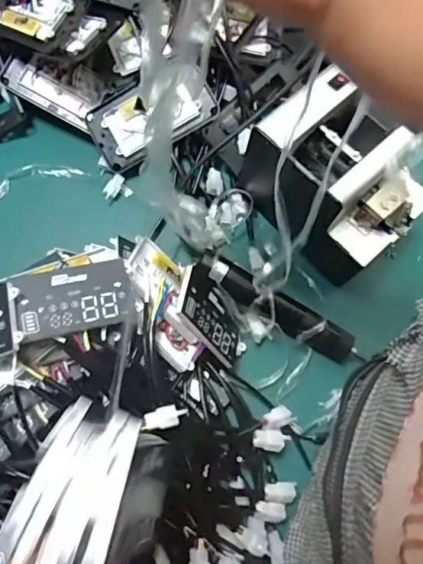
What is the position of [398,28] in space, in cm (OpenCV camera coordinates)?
(9.6, -13.0, 25.9)

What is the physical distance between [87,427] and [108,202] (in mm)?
434

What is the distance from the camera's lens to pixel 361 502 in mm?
321

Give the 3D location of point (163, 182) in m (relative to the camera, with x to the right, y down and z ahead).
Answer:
(-0.062, -0.127, 0.623)

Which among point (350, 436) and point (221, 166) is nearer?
point (350, 436)

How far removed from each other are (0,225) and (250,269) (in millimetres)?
325

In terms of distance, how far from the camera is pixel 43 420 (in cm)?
45.3

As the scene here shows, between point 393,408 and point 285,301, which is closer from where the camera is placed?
point 393,408

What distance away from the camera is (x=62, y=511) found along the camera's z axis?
0.22 meters

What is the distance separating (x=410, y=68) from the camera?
0.904ft

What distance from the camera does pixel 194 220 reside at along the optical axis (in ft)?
2.02

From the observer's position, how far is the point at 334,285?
0.61 m

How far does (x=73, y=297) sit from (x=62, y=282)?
0.02 metres

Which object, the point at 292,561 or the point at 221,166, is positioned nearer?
the point at 292,561

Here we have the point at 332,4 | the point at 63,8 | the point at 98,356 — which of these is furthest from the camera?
the point at 63,8

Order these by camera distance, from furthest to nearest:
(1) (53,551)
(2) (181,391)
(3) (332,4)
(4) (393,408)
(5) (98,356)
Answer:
1. (2) (181,391)
2. (5) (98,356)
3. (4) (393,408)
4. (3) (332,4)
5. (1) (53,551)

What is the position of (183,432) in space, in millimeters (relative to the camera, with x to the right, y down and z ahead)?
(-29, 151, 502)

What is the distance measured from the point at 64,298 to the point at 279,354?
10.57 inches

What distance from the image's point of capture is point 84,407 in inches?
9.47

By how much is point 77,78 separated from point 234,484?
1.729 ft

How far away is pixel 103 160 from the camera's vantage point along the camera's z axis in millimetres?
629

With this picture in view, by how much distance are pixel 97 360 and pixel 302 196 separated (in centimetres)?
30.7

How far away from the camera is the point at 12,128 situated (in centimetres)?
64.5
